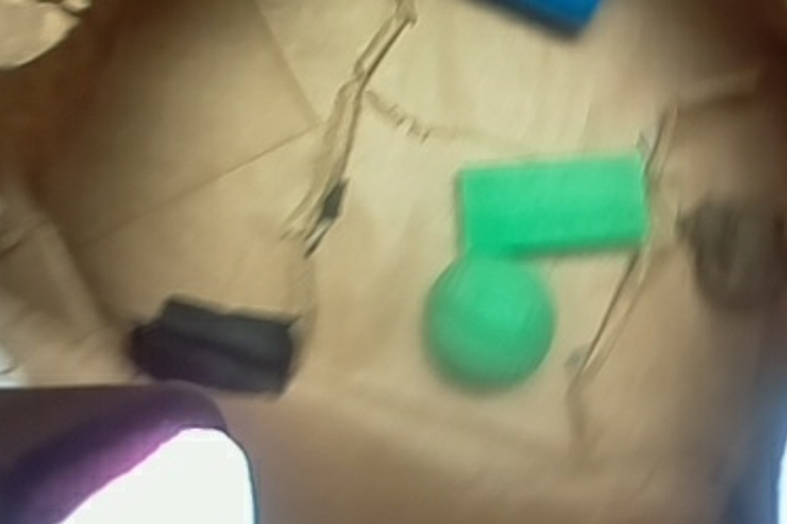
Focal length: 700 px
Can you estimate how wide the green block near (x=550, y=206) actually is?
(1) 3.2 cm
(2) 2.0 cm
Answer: (1)
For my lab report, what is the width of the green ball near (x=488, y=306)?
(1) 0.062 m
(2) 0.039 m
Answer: (2)
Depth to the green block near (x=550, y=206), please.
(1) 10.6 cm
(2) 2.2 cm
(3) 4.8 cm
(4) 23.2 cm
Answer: (4)
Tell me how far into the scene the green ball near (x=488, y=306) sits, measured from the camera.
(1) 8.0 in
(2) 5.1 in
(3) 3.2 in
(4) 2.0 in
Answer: (1)
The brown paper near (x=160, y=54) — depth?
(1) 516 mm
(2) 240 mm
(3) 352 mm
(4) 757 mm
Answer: (2)
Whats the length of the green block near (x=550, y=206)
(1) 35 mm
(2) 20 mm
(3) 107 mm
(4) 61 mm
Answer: (4)
